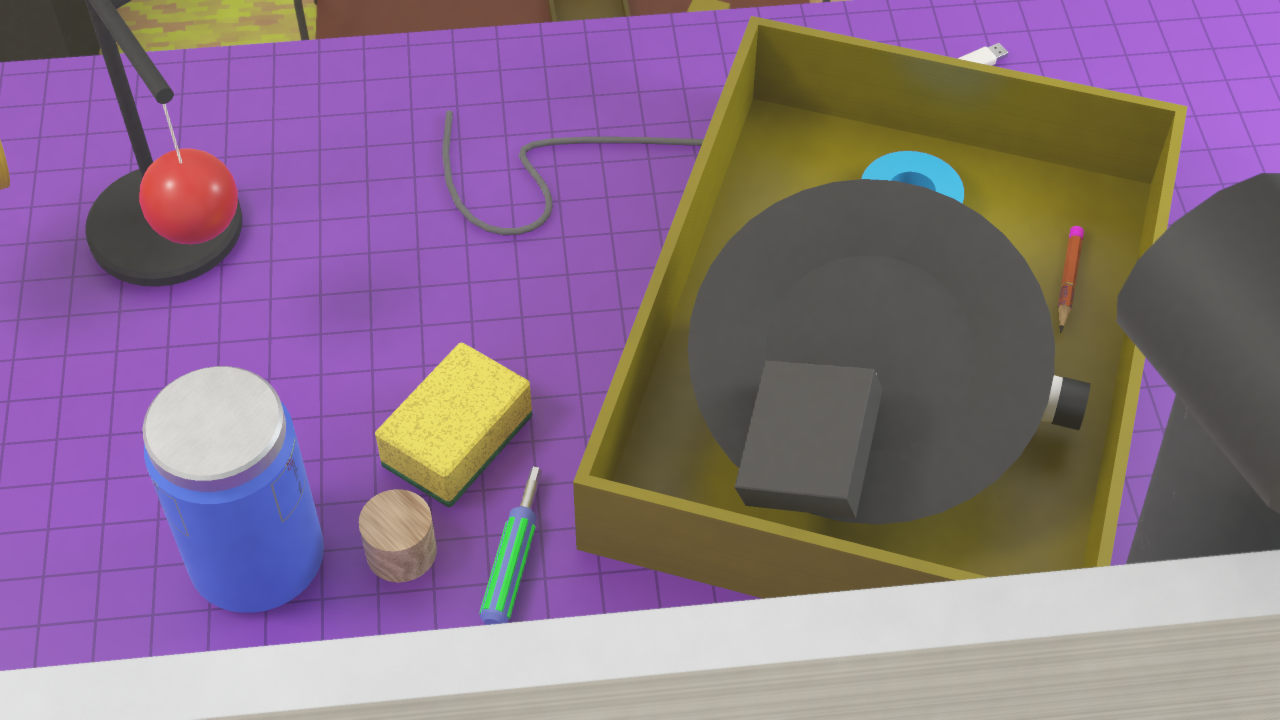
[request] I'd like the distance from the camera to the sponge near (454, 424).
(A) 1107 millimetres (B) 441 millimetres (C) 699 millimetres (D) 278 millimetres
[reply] A
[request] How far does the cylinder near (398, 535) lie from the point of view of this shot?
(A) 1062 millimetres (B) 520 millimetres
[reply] A
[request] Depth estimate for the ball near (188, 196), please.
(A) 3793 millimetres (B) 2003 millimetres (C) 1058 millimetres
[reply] C
